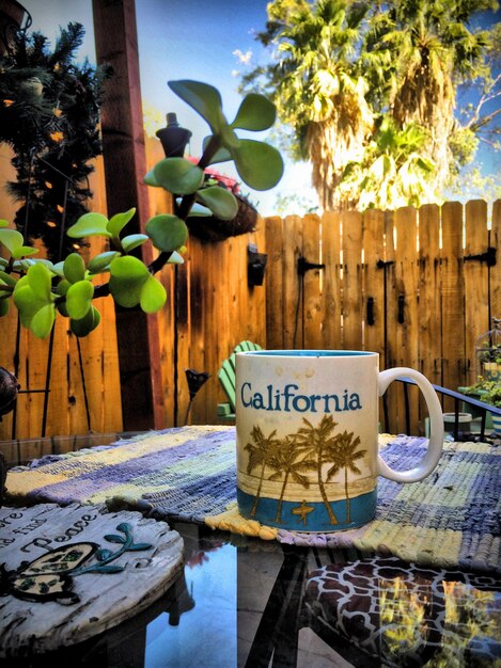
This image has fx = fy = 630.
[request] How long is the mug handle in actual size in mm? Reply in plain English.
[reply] Judging from the image, the mug handle is about 70 mm long.
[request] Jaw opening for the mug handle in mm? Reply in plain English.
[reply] Side to side, the width of the mug handle is about 45 mm.
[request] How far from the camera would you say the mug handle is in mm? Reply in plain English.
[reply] The z-distance from the camera to the mug handle is 389 mm.
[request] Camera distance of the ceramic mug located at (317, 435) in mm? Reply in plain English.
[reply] The photo places the ceramic mug located at (317, 435) at a depth of 355 mm.
